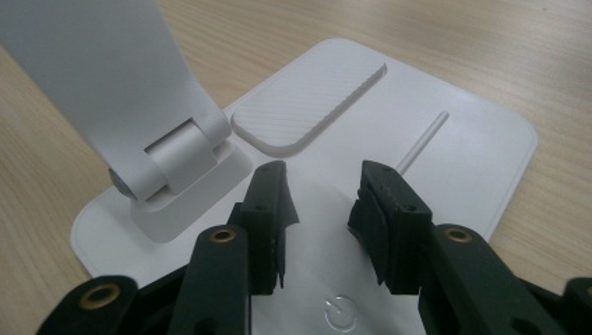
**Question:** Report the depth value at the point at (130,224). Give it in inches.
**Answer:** It's about 4.4 inches away.

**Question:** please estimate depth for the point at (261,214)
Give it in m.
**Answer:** Looks like 0.070 metres.

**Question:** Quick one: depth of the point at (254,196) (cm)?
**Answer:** About 7.7 centimetres.

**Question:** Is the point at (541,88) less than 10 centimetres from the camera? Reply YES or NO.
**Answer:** NO

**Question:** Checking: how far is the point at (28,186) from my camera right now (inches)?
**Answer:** Depth: 5.7 inches.

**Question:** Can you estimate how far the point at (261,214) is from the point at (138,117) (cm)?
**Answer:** It's about 5.0 centimetres.

